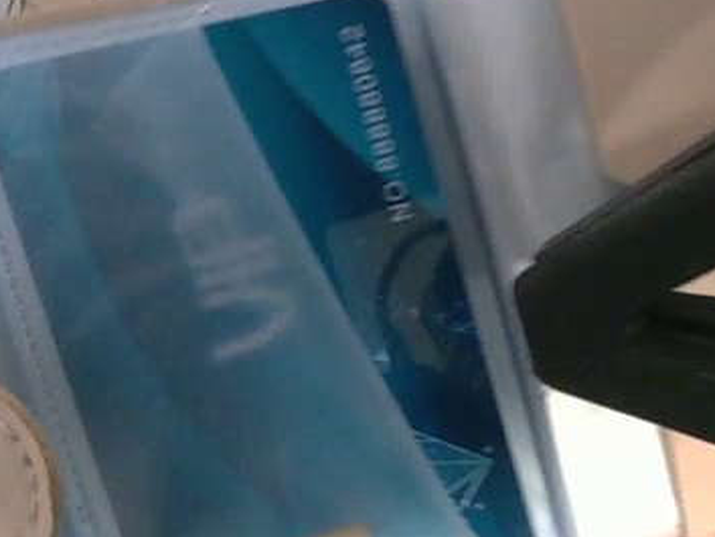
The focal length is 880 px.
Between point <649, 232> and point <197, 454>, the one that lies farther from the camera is point <197, 454>.
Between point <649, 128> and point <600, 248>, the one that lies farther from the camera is point <649, 128>.
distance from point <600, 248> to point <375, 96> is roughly 4.1 cm
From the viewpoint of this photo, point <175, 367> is 11.8 cm away.
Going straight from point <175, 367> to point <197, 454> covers 1.2 cm.
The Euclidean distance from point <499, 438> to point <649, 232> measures 4.7 cm.
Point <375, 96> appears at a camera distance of 12.1 cm.
